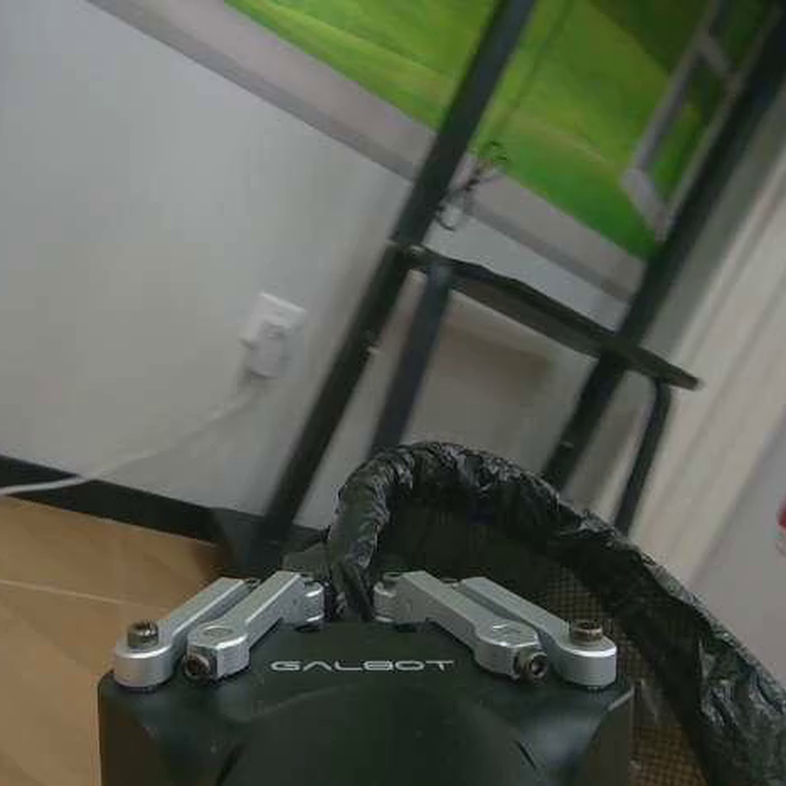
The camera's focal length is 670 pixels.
> From the image, estimate how long the wall socket really is. Report lengths in cm.
12.3 centimeters
> Can you tell how far the wall socket is from the camera, in cm?
105.2 centimeters
> I'd like the distance from the camera to the trash bin. Report lengths in cm.
27.9 centimeters
